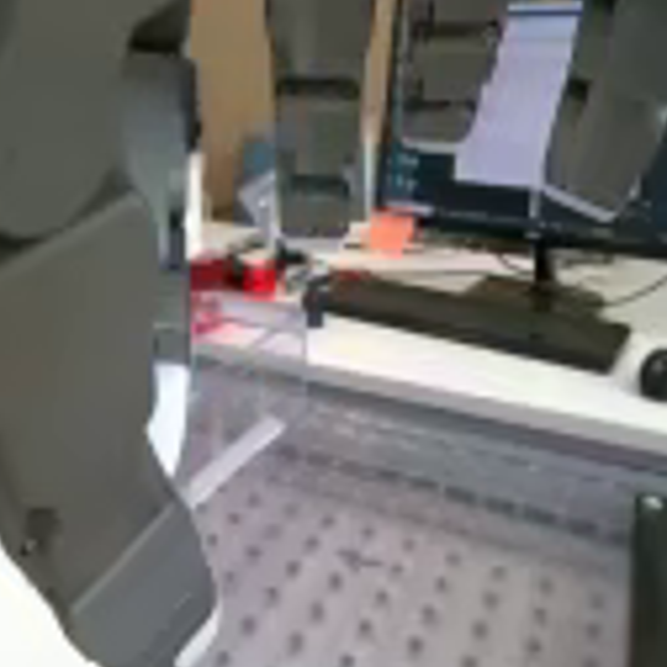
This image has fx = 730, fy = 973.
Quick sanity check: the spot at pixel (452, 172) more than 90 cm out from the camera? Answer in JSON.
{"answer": true}

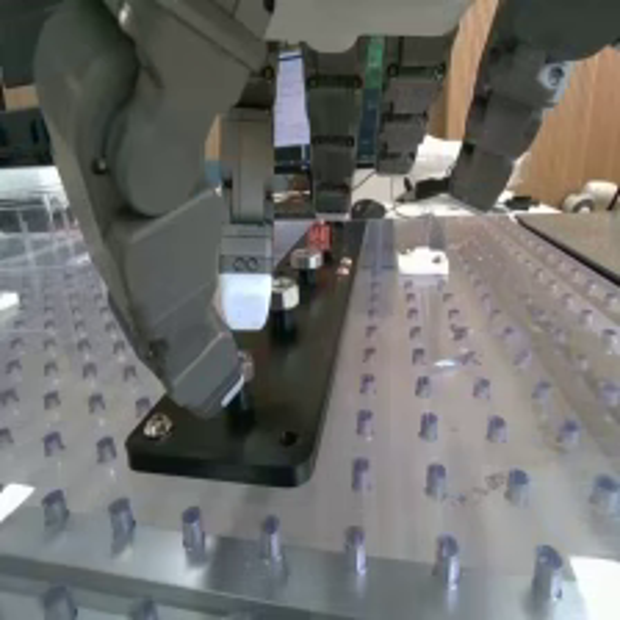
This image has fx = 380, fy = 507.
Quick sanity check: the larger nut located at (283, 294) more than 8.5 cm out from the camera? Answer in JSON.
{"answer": true}

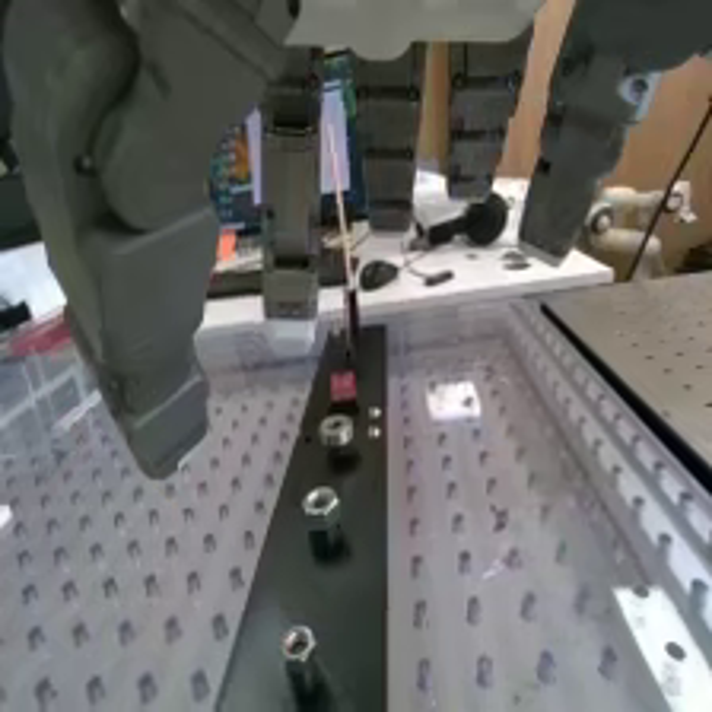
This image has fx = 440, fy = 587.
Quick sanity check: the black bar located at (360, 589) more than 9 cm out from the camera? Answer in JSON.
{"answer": true}

